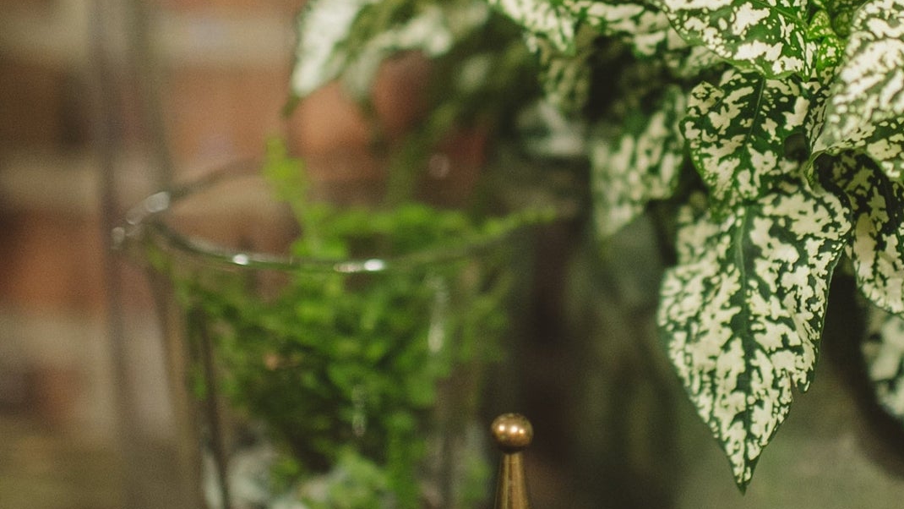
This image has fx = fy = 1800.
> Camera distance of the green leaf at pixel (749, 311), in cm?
The depth is 47.9 centimetres.
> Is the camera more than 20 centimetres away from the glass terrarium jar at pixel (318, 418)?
Yes
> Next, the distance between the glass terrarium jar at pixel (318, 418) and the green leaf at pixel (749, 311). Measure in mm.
About 146 millimetres apart.
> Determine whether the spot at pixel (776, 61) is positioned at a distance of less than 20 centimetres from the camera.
No
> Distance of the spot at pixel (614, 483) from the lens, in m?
The spot at pixel (614, 483) sits about 0.583 metres away.
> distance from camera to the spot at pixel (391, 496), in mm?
549 millimetres, roughly.
